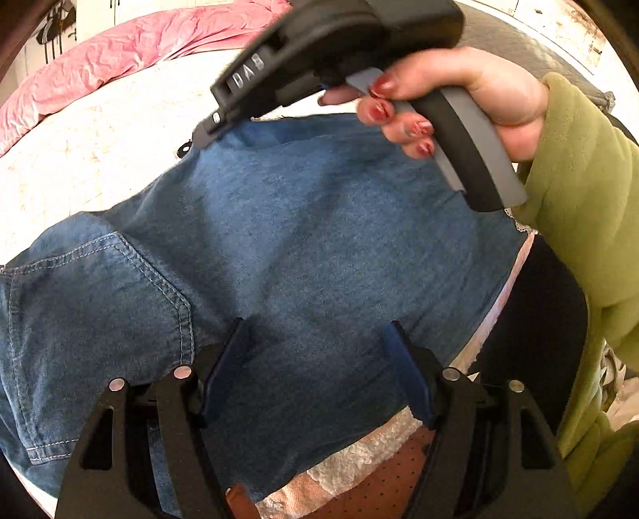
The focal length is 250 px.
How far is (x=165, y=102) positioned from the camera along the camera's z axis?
238mm

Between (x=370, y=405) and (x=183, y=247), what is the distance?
133mm

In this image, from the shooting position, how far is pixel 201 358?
0.259 feet

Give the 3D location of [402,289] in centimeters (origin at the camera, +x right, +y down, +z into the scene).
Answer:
(5.0, 1.5, 13.8)

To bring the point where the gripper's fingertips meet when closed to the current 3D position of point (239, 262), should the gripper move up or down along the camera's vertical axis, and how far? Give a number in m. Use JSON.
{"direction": "up", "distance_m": 0.035}

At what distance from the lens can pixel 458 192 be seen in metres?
0.186

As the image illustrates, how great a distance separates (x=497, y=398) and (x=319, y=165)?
165mm

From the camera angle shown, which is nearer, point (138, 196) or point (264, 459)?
point (264, 459)

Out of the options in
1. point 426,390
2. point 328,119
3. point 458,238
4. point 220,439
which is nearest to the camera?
point 426,390

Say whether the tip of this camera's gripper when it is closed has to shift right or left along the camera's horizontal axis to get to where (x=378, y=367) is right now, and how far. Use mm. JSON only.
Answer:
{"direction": "right", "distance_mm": 32}

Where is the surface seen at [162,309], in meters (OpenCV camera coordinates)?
(-0.078, 0.023, 0.105)

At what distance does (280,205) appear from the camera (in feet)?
0.473

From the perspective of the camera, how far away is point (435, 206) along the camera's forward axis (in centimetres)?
17.2

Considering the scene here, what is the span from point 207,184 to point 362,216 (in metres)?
0.105

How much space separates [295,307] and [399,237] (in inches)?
3.17

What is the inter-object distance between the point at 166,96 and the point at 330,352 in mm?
399

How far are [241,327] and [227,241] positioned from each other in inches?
2.13

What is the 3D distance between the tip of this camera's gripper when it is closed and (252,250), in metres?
0.055

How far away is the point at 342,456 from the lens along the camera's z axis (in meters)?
0.100

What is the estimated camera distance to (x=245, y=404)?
0.315 feet

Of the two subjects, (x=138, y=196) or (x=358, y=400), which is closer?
(x=358, y=400)

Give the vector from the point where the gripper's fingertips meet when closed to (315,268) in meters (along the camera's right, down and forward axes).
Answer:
(-0.001, -0.032, 0.002)

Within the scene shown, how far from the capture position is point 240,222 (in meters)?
0.138

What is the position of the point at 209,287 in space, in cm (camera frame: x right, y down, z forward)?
(-5.6, 1.2, 11.8)

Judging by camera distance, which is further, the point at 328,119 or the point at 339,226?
the point at 328,119

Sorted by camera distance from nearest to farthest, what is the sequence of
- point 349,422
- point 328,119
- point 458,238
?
1. point 349,422
2. point 458,238
3. point 328,119

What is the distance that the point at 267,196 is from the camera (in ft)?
0.480
